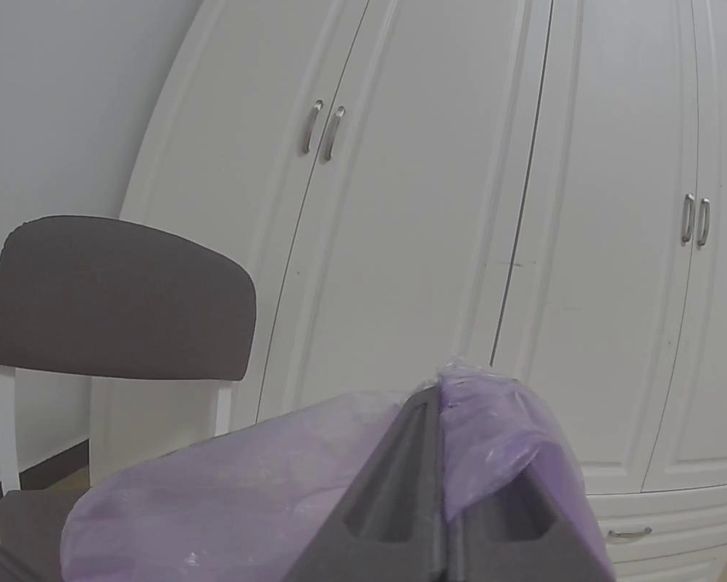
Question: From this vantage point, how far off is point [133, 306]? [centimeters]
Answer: 49.2 cm

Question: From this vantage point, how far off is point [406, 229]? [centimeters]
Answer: 66.6 cm

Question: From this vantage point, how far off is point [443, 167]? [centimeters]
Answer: 64.9 cm

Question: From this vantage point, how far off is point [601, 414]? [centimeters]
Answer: 64.5 cm

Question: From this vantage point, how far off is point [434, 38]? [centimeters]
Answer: 63.2 cm

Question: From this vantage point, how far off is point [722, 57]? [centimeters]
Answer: 52.9 cm

